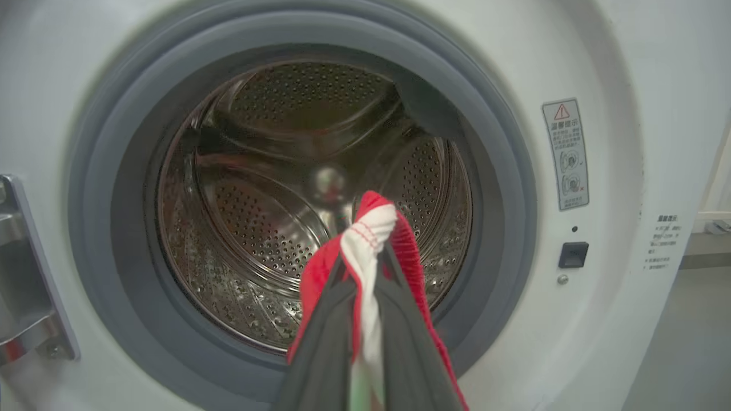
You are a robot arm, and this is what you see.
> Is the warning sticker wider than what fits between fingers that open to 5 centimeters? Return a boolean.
False
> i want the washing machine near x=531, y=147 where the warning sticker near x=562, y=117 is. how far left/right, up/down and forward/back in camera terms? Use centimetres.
Right: 1.9 centimeters, up: 2.0 centimeters and back: 0.4 centimeters.
